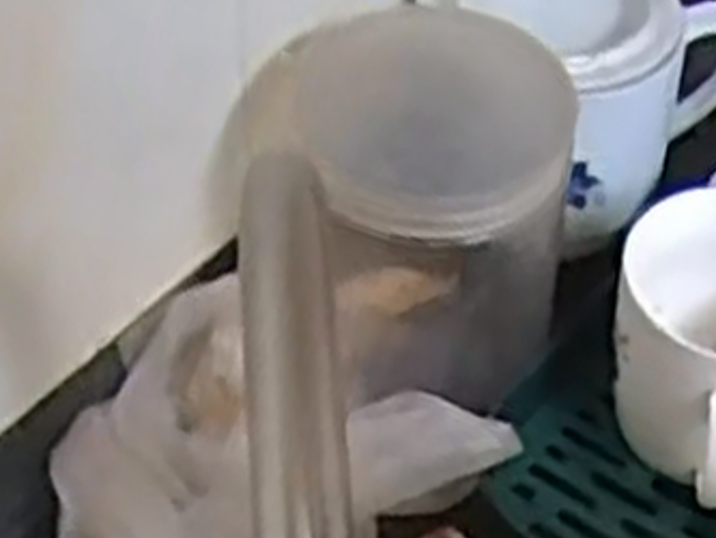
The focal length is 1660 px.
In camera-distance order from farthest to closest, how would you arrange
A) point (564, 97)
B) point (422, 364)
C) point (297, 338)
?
point (422, 364), point (564, 97), point (297, 338)

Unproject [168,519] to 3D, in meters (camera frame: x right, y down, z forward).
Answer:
(-0.064, 0.086, 0.576)

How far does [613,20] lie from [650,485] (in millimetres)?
184

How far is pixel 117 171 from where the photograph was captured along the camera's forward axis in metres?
0.565

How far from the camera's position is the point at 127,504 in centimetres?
58.1

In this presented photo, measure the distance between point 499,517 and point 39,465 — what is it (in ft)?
0.534

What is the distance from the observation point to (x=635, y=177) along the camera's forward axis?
668 mm

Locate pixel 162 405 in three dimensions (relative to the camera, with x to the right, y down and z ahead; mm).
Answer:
(-70, 49, 609)

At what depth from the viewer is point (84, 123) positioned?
0.541m

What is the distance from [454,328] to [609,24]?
0.140 m

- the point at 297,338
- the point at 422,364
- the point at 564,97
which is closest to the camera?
the point at 297,338

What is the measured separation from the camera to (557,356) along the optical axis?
2.070 ft

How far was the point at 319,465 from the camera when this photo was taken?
297 millimetres

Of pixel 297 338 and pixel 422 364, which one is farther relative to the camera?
pixel 422 364

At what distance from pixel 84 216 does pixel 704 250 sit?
0.219 m

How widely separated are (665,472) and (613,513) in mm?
25

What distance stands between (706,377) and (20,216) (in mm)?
228

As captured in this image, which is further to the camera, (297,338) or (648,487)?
(648,487)

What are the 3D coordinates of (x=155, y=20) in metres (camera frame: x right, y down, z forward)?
(-0.064, -0.079, 0.543)

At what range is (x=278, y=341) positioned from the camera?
301 mm

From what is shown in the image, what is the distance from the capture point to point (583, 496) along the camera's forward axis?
23.76 inches

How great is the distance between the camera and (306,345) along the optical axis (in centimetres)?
30.3
